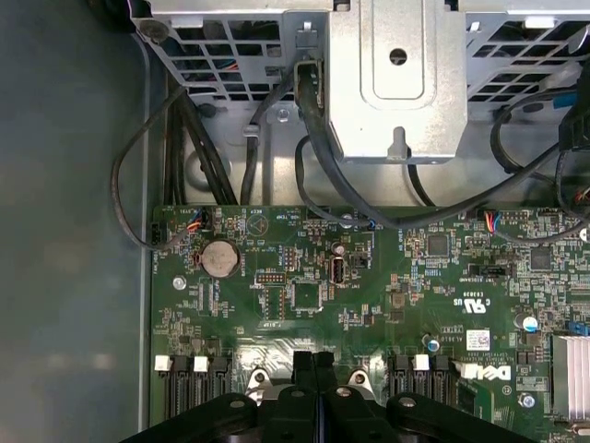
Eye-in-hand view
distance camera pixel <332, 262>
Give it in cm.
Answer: About 19.9 cm
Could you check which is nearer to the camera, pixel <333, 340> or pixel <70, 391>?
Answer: Pixel <70, 391>
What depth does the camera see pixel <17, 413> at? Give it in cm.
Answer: About 11.4 cm
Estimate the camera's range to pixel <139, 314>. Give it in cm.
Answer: About 19.9 cm
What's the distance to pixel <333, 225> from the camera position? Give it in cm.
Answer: About 20.8 cm
